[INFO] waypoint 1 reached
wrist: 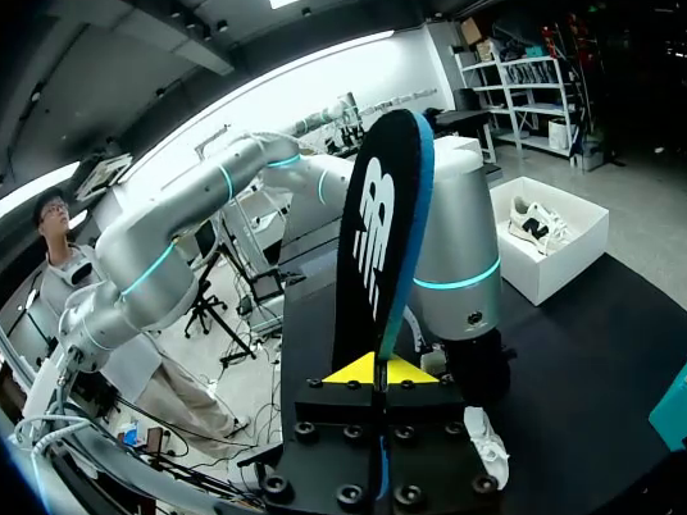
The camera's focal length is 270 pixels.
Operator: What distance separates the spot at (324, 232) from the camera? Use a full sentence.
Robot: The camera is separated from the spot at (324, 232) by 1.40 m.
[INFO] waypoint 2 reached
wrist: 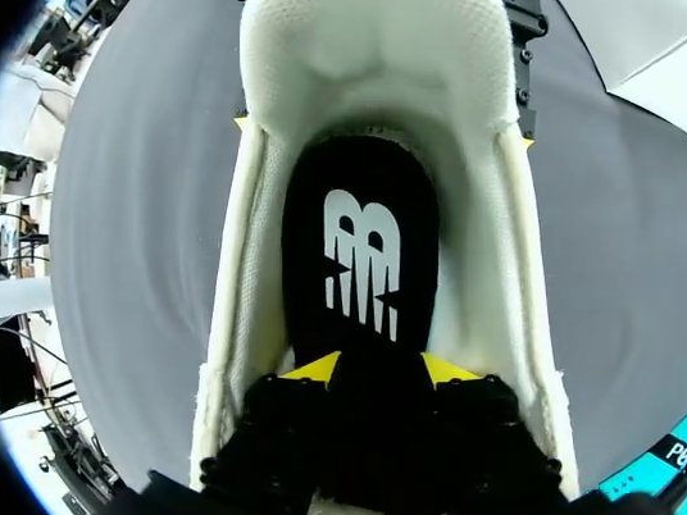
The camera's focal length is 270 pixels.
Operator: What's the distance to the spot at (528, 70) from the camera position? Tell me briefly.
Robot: The camera depth at the spot at (528, 70) is 0.07 m.
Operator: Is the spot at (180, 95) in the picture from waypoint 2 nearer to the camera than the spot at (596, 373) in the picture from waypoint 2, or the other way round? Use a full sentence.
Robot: Of the spot at (596, 373) in the picture from waypoint 2 and the spot at (180, 95) in the picture from waypoint 2, nearest the camera position is the spot at (596, 373) in the picture from waypoint 2.
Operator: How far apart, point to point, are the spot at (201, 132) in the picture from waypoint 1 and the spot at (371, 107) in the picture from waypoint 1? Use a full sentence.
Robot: The Euclidean distance from the spot at (201, 132) in the picture from waypoint 1 to the spot at (371, 107) in the picture from waypoint 1 measures 2.99 m.
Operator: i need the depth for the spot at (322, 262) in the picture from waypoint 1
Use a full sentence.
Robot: The spot at (322, 262) in the picture from waypoint 1 has a depth from the camera of 1.31 m.
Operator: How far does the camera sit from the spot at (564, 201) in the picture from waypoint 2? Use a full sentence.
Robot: The camera depth at the spot at (564, 201) in the picture from waypoint 2 is 0.12 m.
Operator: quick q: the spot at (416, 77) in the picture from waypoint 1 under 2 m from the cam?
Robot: no
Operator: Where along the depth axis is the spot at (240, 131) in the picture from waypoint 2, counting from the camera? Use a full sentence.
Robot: The spot at (240, 131) in the picture from waypoint 2 lies at roughly 0.15 m from the camera.
